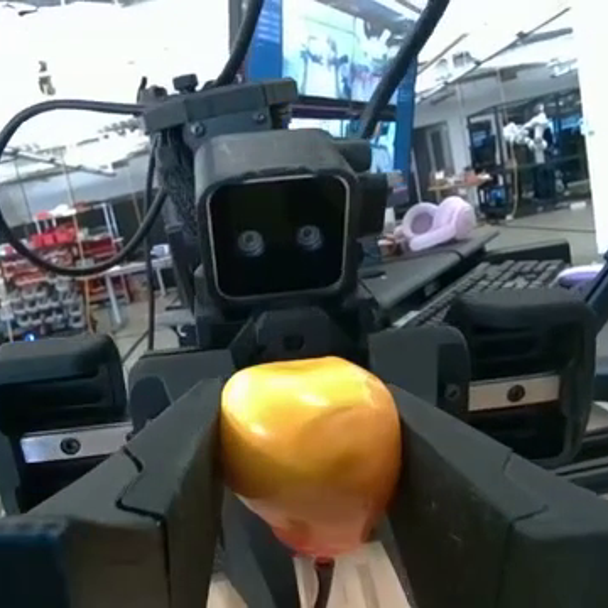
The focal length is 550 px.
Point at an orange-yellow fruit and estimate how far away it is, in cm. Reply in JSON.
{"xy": [309, 414], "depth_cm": 8.4}
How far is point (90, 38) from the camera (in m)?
4.174
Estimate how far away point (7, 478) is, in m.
0.160
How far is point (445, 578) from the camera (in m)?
0.074
